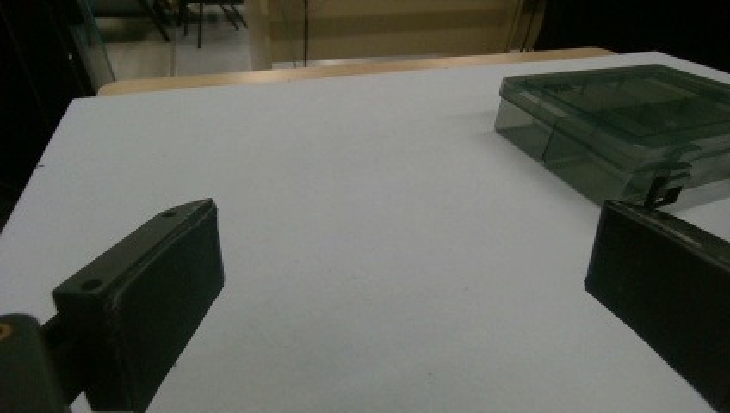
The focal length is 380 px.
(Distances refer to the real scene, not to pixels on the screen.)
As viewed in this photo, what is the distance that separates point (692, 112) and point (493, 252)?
0.25 m

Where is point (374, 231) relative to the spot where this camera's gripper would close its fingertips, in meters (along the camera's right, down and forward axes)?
(-0.004, 0.013, 0.113)

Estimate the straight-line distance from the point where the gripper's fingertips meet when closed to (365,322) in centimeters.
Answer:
8.2

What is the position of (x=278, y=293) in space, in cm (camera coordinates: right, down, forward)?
(-4.3, 4.3, 18.4)

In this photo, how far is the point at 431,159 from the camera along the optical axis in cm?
29.7

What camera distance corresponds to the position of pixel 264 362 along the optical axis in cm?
15.7

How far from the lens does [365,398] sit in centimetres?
14.8

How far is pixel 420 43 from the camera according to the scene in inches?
65.20

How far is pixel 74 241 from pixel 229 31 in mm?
3231

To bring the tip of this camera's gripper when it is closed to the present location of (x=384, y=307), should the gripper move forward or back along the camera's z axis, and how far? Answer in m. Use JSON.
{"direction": "forward", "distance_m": 0.071}

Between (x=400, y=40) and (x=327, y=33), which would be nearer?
(x=327, y=33)

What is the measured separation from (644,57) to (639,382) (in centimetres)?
61.7

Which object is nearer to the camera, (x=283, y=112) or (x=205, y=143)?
(x=205, y=143)

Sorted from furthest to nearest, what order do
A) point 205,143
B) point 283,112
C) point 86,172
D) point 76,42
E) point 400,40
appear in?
point 400,40 → point 76,42 → point 283,112 → point 205,143 → point 86,172

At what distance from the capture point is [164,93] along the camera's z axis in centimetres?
35.6

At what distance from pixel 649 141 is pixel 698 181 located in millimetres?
68

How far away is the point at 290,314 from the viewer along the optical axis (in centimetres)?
17.5

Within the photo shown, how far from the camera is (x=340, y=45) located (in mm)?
1526

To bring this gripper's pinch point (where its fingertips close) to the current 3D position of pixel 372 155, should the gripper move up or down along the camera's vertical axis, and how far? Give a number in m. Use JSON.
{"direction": "up", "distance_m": 0.042}

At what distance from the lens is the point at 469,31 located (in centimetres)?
170.3

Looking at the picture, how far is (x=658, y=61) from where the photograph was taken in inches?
22.52

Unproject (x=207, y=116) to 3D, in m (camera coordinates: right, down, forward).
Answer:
(-0.138, -0.080, 0.327)

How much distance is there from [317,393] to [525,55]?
644 mm

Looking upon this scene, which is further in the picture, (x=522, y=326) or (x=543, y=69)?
(x=543, y=69)

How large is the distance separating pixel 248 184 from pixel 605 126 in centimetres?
24.1

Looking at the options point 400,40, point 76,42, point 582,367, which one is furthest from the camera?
point 400,40

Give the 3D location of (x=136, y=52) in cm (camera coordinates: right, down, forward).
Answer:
(-150.8, -102.1, 244.9)
